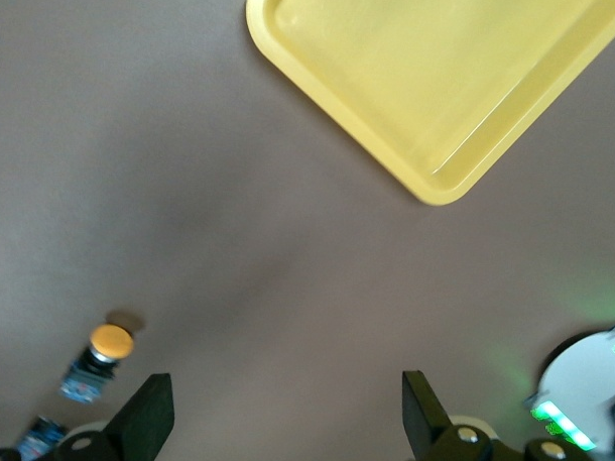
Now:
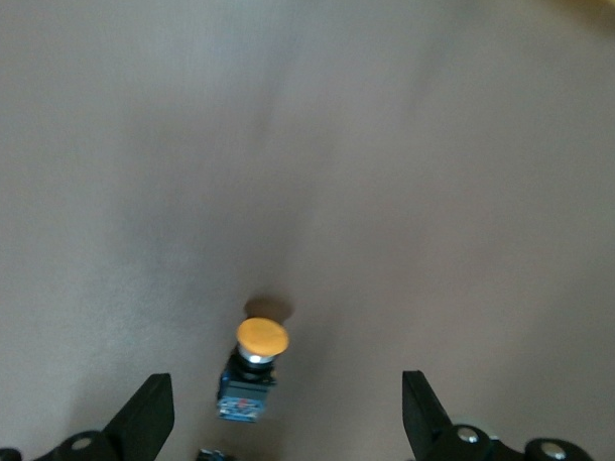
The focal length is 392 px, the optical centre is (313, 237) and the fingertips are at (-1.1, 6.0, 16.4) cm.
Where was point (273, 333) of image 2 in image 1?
[122, 341]
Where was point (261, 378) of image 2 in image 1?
[102, 372]
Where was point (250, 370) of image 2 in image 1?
[95, 364]
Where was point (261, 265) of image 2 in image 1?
[127, 289]
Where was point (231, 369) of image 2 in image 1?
[80, 360]
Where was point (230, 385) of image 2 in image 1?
[76, 372]
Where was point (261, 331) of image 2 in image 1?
[112, 337]
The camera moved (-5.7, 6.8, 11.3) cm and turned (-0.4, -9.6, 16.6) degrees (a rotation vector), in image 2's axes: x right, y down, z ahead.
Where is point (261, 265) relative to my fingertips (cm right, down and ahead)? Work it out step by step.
Same point in image 1: (127, 289)
Lens distortion: small
Corrected for the turn = (127, 289) rotated by (0.4, 9.6, -16.6) degrees = (222, 322)
Parallax in y = 322 - 265 = 57 px
Pixels from centre = 322 - 237 = 85 px
Depth = (focal length · move down - pixels from centre · move ahead) / parallax = (392 · 6.8 - 85 · 11.3) / 57 = (2665.6 - 960.5) / 57 = 1705.1 / 57 = 29.9 cm
Right of the camera = (x - centre x) · depth / focal length = (261 - 313) · 29.9 / 392 = -4.0 cm
Down from the camera = (y - centre y) · depth / focal length = (265 - 237) · 29.9 / 392 = 2.1 cm
From the fingertips = (right, down, depth) - fingertips = (-4.0, 2.1, 29.9) - (-1.1, 6.0, 16.4) = (-2.9, -3.9, 13.5) cm
If I closed now, would that point be between the fingertips? no
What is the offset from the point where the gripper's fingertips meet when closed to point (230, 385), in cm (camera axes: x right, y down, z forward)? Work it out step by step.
Same point in image 1: (76, 372)
Lens distortion: small, but there's too little parallax to triangulate reliably
Estimated depth ≈ 29.2 cm
Right of the camera = (x - centre x) · depth / focal length = (230 - 313) · 29.2 / 392 = -6.2 cm
Down from the camera = (y - centre y) · depth / focal length = (385 - 237) · 29.2 / 392 = 11.0 cm
From the fingertips = (right, down, depth) - fingertips = (-6.2, 11.0, 29.2) - (-1.1, 6.0, 16.4) = (-5.1, 5.0, 12.8) cm
If I closed now, would that point be between the fingertips? no
